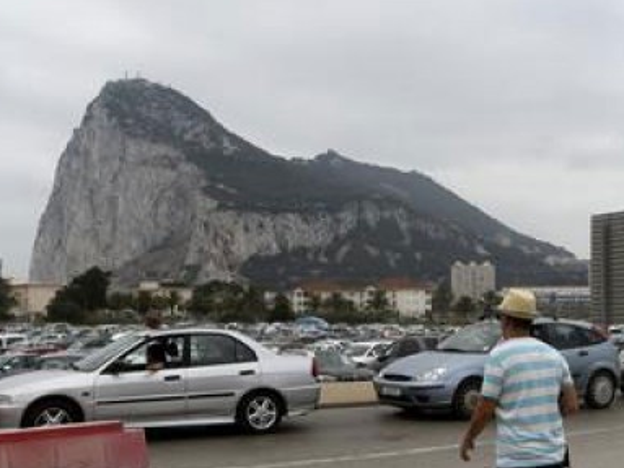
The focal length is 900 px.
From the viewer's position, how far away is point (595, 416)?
14.5 m

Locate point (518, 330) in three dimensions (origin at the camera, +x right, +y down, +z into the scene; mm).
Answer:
(1100, 521, 4807)

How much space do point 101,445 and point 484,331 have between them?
26.5 feet

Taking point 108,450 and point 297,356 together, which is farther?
point 297,356

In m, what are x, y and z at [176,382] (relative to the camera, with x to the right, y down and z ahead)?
(-1.78, 1.96, 11.60)

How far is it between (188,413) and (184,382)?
16.2 inches

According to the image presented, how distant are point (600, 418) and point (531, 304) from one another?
34.6ft

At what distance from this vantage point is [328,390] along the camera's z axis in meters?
17.6

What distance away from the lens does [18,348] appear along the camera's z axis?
40.7 meters

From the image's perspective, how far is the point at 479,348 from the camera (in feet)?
46.6

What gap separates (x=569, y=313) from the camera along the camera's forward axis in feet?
215

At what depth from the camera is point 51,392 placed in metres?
10.7

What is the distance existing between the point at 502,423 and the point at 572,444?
7478 millimetres

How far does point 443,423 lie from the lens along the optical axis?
43.9 feet

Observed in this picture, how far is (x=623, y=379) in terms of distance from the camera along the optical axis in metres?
17.1

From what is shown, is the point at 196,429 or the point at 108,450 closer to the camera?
the point at 108,450

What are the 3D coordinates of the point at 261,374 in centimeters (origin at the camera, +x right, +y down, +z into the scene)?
(-70, 193, 1213)

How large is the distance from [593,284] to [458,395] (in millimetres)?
20547

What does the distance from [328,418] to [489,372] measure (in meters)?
9.76

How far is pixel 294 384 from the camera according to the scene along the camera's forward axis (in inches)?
487
